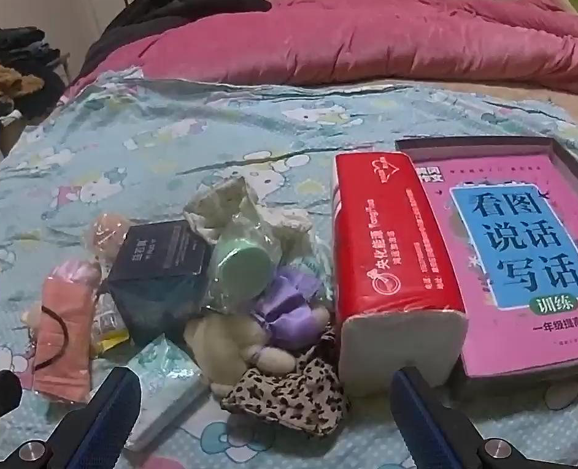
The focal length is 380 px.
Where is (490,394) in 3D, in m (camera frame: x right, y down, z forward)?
(0.144, 0.108, 0.222)

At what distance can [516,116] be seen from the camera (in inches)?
20.27

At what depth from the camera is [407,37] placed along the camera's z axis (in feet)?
2.081

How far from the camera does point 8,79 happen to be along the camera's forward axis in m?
1.189

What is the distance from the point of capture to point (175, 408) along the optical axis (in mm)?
227

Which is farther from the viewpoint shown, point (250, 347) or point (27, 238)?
point (27, 238)

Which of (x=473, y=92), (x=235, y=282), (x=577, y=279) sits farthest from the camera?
(x=473, y=92)

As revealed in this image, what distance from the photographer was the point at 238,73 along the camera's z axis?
61.6 centimetres

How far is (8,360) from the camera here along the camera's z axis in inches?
10.45

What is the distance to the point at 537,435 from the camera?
0.194m

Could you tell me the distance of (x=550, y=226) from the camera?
1.057ft

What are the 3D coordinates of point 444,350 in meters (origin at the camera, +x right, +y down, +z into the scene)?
(0.095, 0.068, 0.208)

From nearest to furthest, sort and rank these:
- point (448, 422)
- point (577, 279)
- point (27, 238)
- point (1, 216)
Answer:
1. point (448, 422)
2. point (577, 279)
3. point (27, 238)
4. point (1, 216)

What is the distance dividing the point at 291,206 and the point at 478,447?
1.107ft

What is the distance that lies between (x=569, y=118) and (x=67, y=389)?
844 mm

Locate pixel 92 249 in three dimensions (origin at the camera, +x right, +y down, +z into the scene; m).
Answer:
(-0.184, 0.011, 0.322)

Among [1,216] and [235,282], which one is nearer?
[235,282]

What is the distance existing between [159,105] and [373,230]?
49.1cm

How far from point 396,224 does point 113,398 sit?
0.202 metres

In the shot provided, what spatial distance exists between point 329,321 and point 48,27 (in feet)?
9.983

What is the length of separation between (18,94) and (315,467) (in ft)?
5.771

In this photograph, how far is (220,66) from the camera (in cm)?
62.1

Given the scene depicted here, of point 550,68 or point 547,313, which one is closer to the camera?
point 547,313
